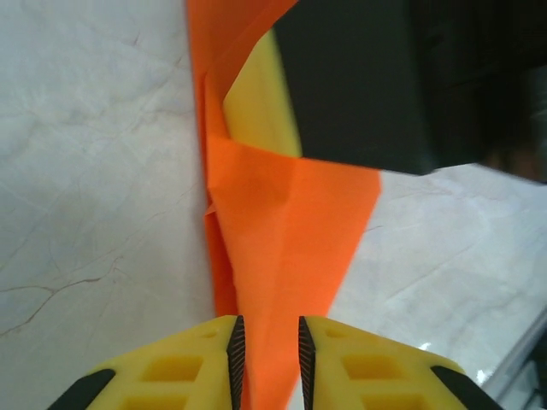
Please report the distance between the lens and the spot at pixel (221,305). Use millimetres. 122
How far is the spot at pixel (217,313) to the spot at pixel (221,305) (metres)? 0.003
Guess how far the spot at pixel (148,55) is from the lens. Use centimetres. 11.2
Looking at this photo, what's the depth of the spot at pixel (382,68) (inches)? 3.2
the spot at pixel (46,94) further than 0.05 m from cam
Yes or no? yes
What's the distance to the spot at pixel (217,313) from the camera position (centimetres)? 12.0
